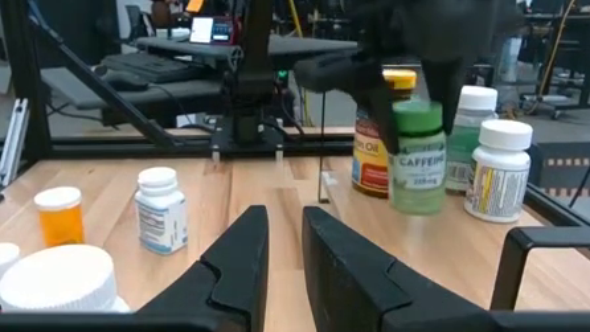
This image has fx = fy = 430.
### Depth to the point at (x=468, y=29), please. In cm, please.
About 29.8 cm

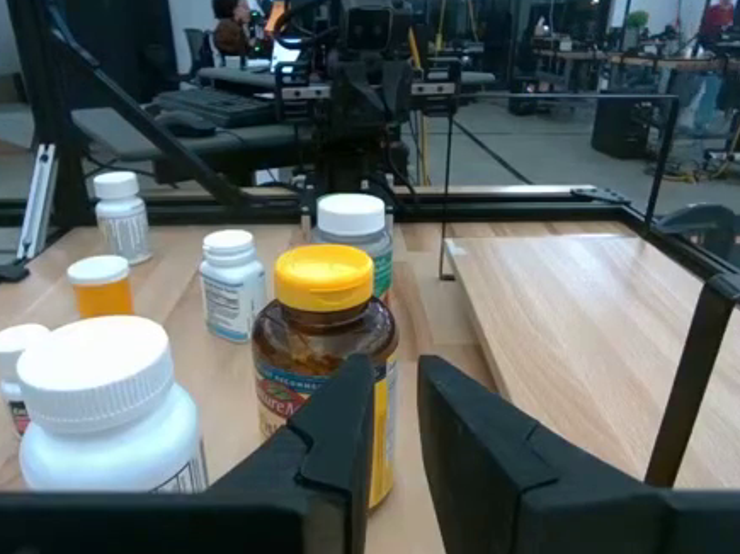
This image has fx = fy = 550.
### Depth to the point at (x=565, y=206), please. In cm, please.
About 75.2 cm

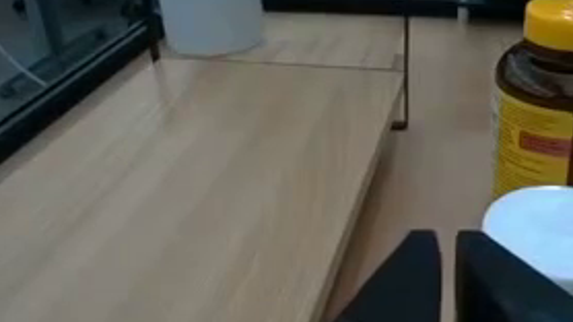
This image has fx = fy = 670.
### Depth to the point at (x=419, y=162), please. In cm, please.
About 46.7 cm

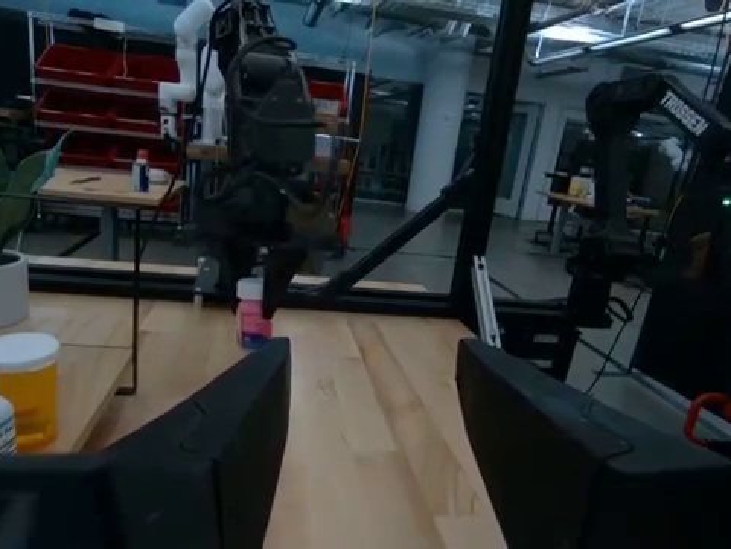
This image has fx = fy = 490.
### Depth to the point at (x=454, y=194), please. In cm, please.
About 76.5 cm

